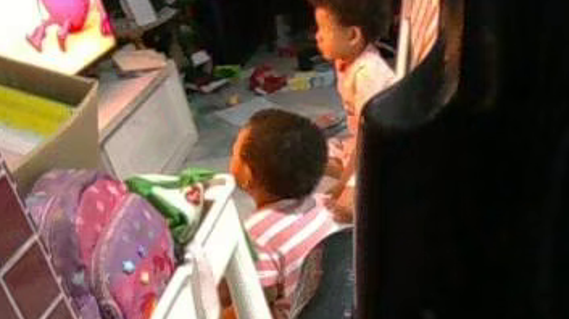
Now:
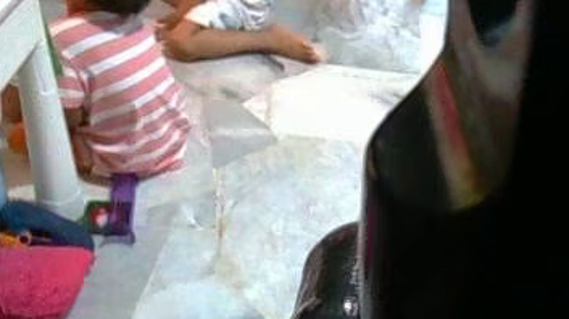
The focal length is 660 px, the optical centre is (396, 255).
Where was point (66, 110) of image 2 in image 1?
[265, 288]
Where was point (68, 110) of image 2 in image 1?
[266, 288]
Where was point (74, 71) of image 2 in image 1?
[268, 254]
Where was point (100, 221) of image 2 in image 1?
out of view
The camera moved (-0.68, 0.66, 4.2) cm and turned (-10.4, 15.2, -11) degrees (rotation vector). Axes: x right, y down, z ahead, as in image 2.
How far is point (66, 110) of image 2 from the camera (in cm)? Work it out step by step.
Match in image 1: (265, 288)
Lens distortion: small
With the camera's turn undone = (265, 288) rotated by (10.4, -15.2, 11) degrees = (74, 118)
Parallax in x = 74 - 66 = 8 px, too small to triangulate
Depth ≈ 104.2 cm
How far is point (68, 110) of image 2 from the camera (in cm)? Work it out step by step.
Match in image 1: (266, 288)
Lens distortion: small
With the camera's turn undone = (266, 288) rotated by (10.4, -15.2, 11) degrees = (75, 119)
Parallax in y = 119 - 110 = 9 px, too small to triangulate
Depth ≈ 104.4 cm
